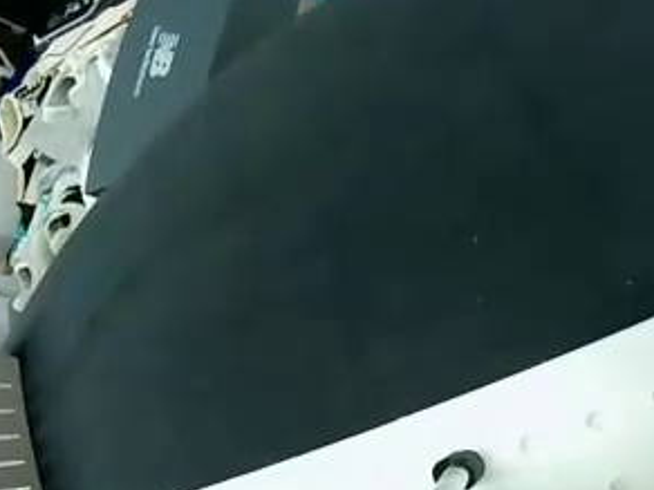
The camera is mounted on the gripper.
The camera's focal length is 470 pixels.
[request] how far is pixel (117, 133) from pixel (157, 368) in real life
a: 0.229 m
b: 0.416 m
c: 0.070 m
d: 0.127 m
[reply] b: 0.416 m
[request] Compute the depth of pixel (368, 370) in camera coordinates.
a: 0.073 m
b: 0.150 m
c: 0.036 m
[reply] b: 0.150 m
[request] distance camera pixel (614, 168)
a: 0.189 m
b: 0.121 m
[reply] b: 0.121 m
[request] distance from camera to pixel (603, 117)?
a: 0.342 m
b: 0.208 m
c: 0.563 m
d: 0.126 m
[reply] d: 0.126 m
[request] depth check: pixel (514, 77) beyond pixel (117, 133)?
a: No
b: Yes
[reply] a: No
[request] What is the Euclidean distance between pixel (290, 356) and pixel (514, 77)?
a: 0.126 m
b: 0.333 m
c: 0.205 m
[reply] a: 0.126 m
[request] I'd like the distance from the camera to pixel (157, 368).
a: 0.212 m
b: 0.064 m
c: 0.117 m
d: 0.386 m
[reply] a: 0.212 m
